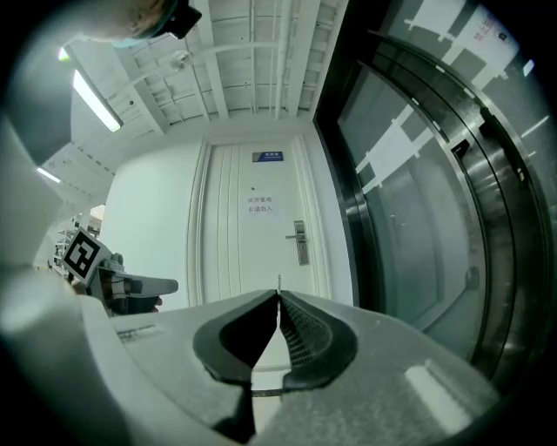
Q: For this image, determine the depth of the spot at [285, 169]. Round it. Don't use digits.
A: One hundred ten centimetres.
Q: What is the depth value of the spot at [238, 240]? Round it. Don't use digits.
A: Ninety-four centimetres.
Q: Depth reading at the spot at [246, 268]? Round it. Don't use digits.
A: Eighty-nine centimetres.
Q: Distance from the spot at [238, 240] to the spot at [260, 247]? Round it. Don't use digits.
A: Seventeen centimetres.
Q: Give the depth of the spot at [313, 226] relative to the camera. Round it. Don't use digits.
A: Ninety-four centimetres.
